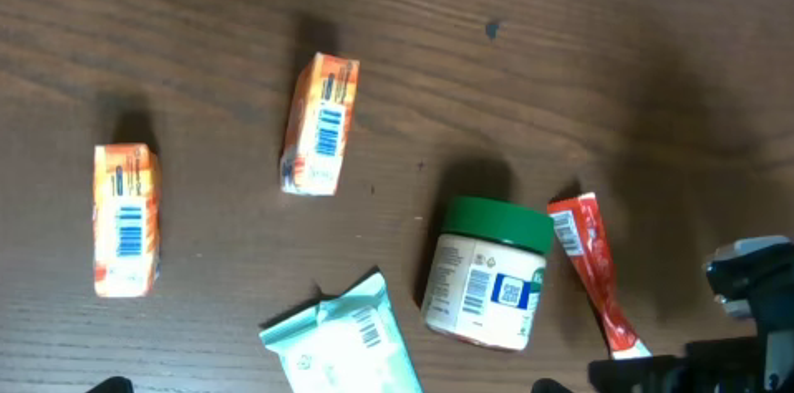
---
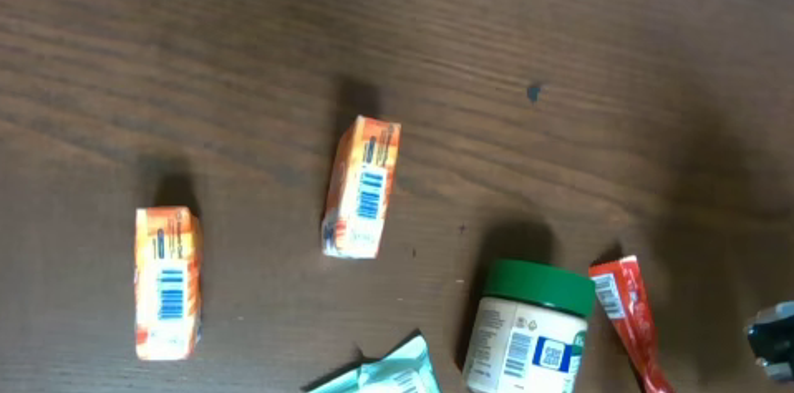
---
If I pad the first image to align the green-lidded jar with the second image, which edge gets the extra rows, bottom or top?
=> Top
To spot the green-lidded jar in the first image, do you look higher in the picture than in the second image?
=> Yes
